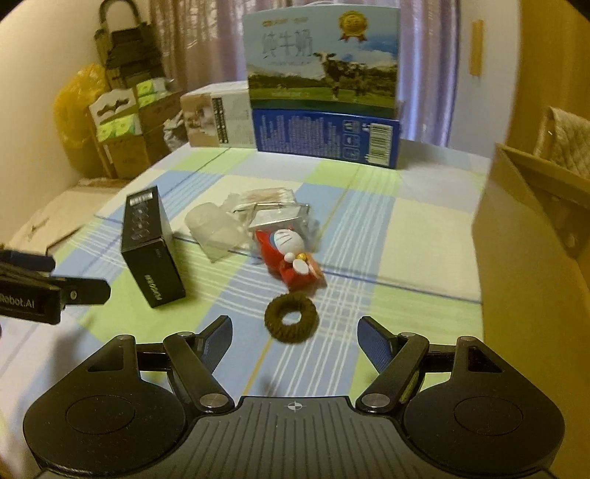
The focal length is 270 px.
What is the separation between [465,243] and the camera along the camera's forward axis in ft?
1.00

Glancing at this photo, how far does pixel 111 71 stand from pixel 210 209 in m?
1.68

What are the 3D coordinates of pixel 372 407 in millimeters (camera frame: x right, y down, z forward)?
(18, 35, 55)

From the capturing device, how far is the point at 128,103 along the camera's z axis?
3.920 ft

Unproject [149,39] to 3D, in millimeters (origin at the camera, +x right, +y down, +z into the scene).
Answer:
(-1014, -1524, 1305)

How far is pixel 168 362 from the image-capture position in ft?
0.26

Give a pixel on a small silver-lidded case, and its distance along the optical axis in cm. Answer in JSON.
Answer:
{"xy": [277, 217], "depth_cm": 29.9}

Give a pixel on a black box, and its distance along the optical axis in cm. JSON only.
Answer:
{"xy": [151, 251], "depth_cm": 22.4}

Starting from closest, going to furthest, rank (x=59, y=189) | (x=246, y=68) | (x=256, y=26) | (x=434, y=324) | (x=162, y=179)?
(x=434, y=324)
(x=256, y=26)
(x=246, y=68)
(x=162, y=179)
(x=59, y=189)

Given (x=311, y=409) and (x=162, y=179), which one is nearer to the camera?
(x=311, y=409)

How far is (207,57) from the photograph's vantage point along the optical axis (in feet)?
4.39

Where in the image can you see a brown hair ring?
(291, 318)

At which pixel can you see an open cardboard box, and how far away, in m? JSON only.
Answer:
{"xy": [531, 251], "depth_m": 0.143}

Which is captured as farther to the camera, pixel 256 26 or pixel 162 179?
pixel 162 179

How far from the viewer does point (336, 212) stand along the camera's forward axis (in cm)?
36.5

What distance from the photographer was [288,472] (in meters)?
0.04

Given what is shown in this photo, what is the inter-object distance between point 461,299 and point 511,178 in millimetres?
132

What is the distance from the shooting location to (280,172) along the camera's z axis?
1.511ft

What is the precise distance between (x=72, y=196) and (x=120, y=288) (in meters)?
1.40

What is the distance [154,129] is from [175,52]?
894 millimetres

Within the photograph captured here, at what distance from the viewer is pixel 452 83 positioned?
0.98 meters
